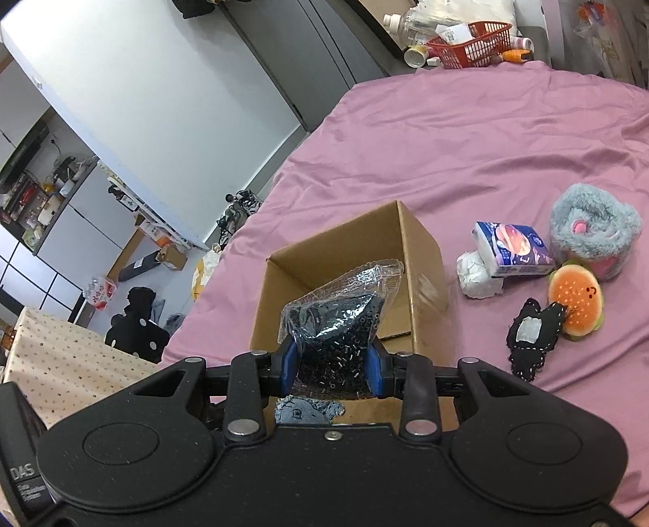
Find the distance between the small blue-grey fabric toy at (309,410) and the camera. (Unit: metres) Approximately 0.243 metres
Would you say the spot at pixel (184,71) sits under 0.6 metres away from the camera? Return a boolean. False
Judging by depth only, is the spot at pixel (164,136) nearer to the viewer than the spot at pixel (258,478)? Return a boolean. False
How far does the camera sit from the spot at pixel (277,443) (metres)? Approximately 0.053 metres
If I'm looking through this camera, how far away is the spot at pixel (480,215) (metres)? Approximately 0.296 metres
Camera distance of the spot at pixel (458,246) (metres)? Approximately 0.291 metres
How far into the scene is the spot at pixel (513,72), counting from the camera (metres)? Approximately 0.406 metres
